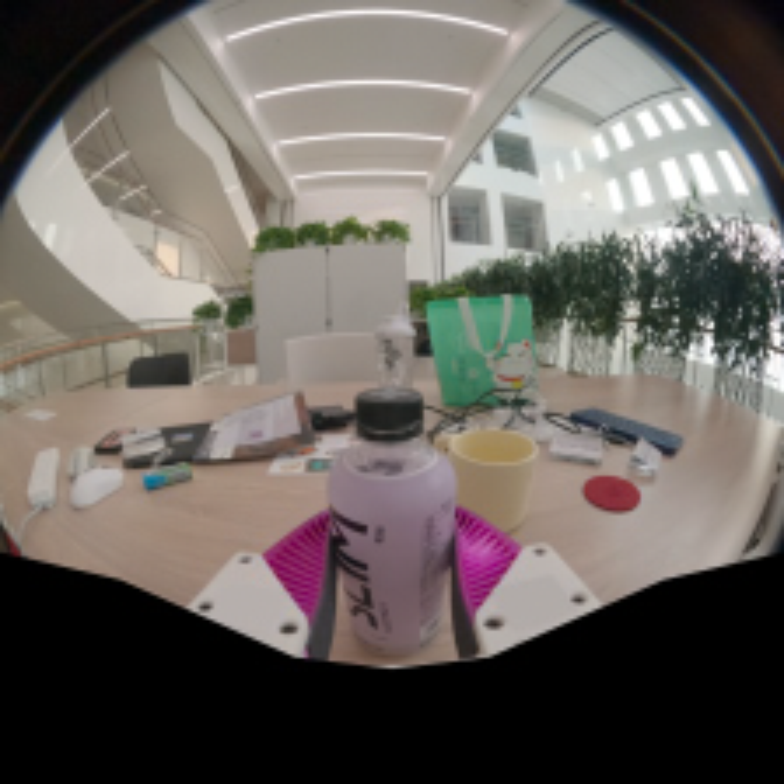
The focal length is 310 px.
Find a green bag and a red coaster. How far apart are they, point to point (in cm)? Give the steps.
Green bag: at (481, 344), depth ≈ 66.6 cm
Red coaster: at (614, 495), depth ≈ 29.6 cm
Difference in the image plane ≈ 25.2 cm
Depth difference = 66.6 - 29.6 = 37.0 cm
Total distance = √(difference in the image plane² + depth difference²) = √(25.2² + 37.0²) = 44.8 cm
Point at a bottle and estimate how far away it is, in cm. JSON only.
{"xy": [393, 495], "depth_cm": 10.0}
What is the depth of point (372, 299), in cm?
294.3
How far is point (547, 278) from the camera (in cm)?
314.6
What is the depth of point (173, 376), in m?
1.314
